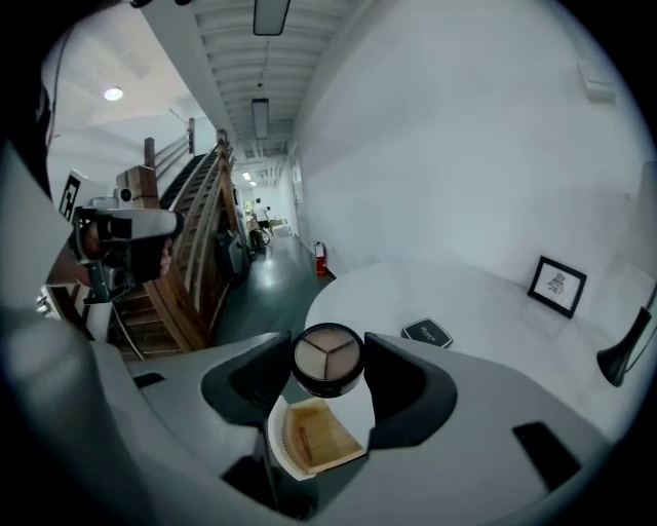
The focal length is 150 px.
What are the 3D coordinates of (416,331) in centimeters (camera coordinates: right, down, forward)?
(14.7, 11.8, 21.9)

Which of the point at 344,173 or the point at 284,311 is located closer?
the point at 344,173

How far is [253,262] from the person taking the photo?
2795 millimetres

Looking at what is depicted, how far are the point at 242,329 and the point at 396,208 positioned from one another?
4.955 feet

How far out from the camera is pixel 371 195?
2.995 ft

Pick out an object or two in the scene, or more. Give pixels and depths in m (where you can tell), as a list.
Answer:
- drawer [313,437]
- round eyeshadow compact [329,360]: 0.092 m

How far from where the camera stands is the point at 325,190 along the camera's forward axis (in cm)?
161.4

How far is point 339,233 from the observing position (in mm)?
1515

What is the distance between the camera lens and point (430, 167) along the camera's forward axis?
49.6 cm

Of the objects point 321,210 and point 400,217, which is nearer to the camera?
point 400,217

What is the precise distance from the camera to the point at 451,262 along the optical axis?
0.51 m

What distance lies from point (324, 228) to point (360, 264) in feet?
2.81

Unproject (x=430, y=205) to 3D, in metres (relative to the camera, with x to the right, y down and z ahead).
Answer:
(0.426, -0.218, 0.547)

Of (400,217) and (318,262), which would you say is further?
(318,262)

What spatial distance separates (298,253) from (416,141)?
9.095 ft

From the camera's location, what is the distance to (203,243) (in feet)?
4.56

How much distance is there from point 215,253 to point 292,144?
2.82m

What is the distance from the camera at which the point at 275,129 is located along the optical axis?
2.55 meters
